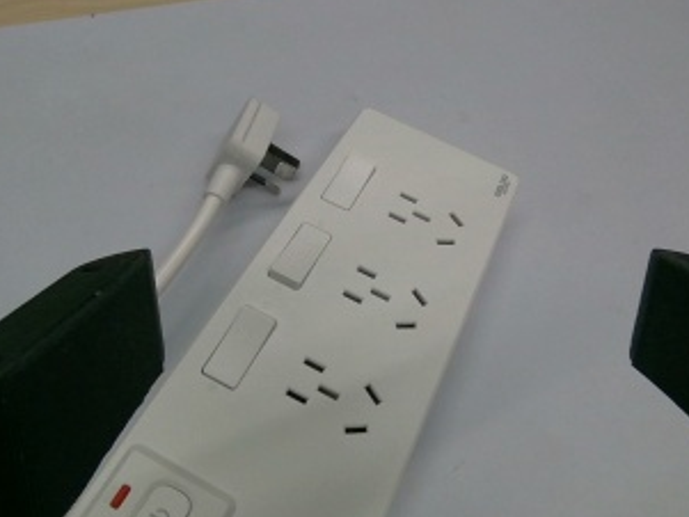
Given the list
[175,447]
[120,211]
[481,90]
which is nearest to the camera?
[175,447]

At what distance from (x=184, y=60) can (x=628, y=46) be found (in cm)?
30.0

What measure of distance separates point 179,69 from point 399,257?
17.2 centimetres

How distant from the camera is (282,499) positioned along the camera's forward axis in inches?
6.08

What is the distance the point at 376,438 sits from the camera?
167mm

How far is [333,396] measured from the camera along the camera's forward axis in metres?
0.17

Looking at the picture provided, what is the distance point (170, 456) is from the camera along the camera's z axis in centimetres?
15.7

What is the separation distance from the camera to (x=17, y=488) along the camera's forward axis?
2.39 inches

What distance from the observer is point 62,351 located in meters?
0.07

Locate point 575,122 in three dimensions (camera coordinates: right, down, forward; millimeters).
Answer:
(141, -83, 296)

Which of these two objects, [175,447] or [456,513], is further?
[456,513]

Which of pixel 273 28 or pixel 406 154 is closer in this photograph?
pixel 406 154

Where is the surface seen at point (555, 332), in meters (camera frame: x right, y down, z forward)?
(0.096, 0.034, 0.222)

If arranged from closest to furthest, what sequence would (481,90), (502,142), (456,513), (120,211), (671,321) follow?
(671,321) → (456,513) → (120,211) → (502,142) → (481,90)

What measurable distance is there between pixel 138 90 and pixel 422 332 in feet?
0.65

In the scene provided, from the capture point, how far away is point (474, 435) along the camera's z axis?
19.5cm

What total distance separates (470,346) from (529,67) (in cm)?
20.3

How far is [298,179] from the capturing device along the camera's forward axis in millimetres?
250

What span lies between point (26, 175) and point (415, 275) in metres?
0.18

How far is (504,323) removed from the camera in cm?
22.2

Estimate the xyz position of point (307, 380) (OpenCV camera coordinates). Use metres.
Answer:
(-0.013, 0.043, 0.174)

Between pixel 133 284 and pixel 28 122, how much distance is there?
0.22 metres

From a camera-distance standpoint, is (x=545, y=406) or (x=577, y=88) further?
(x=577, y=88)
